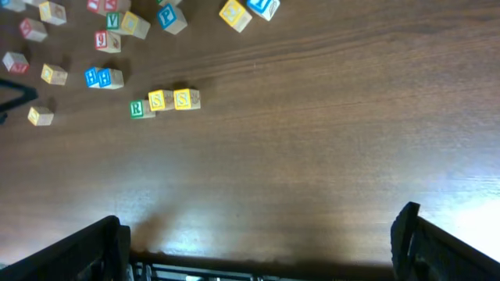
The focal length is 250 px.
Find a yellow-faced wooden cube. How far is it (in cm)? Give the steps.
Location: (186, 96)
Edges: (174, 99), (200, 99)
Apparent size = 200 - 174 = 26 px
Physical size ≈ 4.2 cm
Depth = focal length × physical size / apparent size = 250 × 4.2 / 26 = 40.4 cm
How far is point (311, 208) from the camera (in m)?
0.380
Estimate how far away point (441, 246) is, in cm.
7.0
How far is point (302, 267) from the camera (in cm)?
39.5
